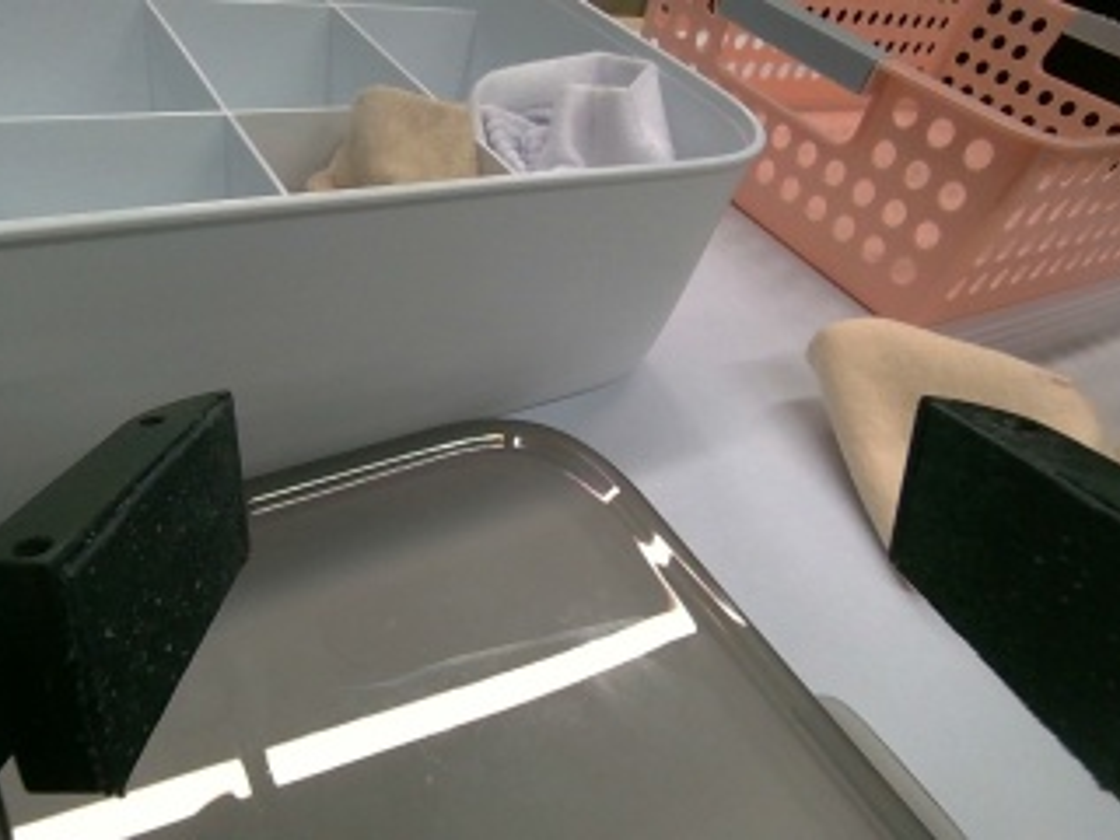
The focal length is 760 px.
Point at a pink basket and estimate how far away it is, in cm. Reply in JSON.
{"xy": [971, 187], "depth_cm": 25.6}
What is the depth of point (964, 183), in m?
0.26
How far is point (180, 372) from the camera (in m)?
0.14
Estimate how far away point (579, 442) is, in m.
0.20
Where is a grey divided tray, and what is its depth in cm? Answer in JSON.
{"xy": [47, 253], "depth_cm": 10.8}
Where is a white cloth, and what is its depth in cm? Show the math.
Pixel: (568, 113)
Opposite edges: (475, 119), (663, 105)
Size in pixels = √((663 − 475)² + (119 − 105)²) = 189 px
Physical size ≈ 5.5 cm
Distance = focal length × physical size / size in pixels = 760 × 5.5 / 189 = 22.1 cm
